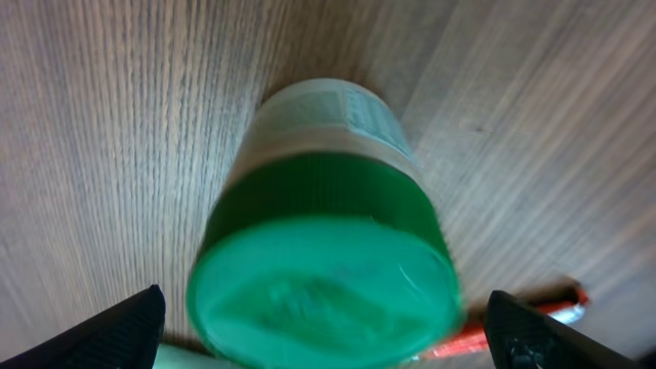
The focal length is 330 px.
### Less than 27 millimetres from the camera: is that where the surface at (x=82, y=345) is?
nope

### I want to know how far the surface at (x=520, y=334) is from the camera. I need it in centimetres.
7.8 centimetres

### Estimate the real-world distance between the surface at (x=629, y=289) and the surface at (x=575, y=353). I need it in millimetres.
208 millimetres

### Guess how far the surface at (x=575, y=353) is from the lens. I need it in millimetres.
62 millimetres

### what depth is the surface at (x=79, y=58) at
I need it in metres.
0.127 metres

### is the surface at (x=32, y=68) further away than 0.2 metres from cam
nope

